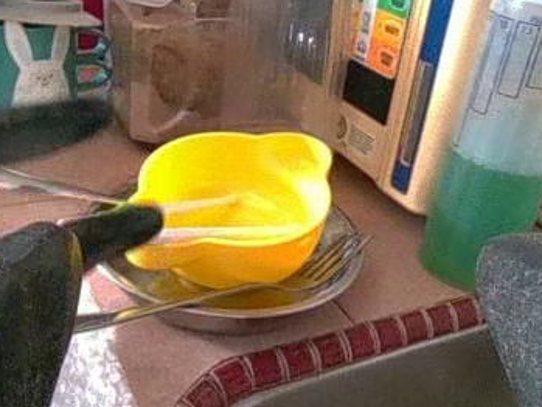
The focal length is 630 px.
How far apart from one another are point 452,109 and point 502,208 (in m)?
0.067

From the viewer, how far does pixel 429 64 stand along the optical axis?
0.393m

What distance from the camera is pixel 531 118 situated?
33.7 cm

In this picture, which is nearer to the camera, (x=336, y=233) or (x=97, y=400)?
(x=97, y=400)

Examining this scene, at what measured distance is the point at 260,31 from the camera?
0.451m

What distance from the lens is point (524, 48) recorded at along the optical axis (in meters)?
0.325

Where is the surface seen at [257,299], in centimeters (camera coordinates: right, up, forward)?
(-0.8, -5.1, 33.5)

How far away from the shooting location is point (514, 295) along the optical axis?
0.091 meters

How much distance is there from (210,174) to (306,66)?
0.120 metres

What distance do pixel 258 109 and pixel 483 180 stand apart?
0.611ft

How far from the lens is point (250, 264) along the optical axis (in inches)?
12.64

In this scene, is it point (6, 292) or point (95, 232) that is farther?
point (95, 232)

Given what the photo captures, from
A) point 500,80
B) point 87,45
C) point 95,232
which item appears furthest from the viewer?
point 87,45

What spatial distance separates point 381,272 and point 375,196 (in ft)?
0.309

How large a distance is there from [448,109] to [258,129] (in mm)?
153

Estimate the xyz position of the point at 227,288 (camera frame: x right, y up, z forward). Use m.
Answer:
(-0.023, -0.044, 0.325)

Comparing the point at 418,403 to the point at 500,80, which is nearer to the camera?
the point at 500,80

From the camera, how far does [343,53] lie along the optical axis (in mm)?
457

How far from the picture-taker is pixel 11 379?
0.233ft

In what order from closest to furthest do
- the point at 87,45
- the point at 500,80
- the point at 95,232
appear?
the point at 95,232, the point at 500,80, the point at 87,45

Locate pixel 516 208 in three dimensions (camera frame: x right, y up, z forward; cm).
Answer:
(14.0, -0.3, 36.6)

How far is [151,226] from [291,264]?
108 millimetres

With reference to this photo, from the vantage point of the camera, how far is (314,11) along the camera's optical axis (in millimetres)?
435
